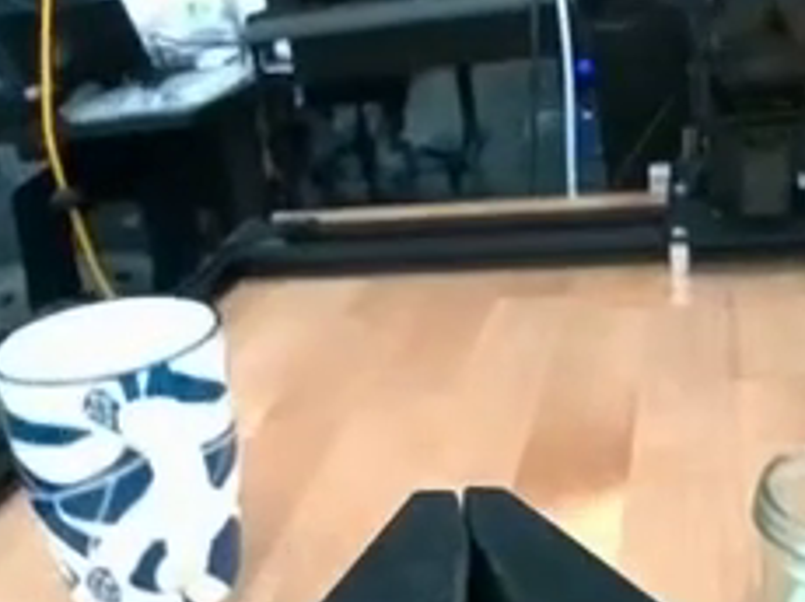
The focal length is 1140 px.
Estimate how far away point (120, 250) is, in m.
2.504
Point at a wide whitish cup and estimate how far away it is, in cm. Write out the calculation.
Location: (113, 393)
Endpoints: (27, 482), (234, 447)
Span in the image = sqrt((234 - 27)^2 + (482 - 447)^2) = 210 px
Real span: about 7.4 cm
Depth = focal length * real span / span in the image = 1140 * 7.4 / 210 = 40.2 cm
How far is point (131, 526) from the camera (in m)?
0.401
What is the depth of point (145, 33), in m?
2.543
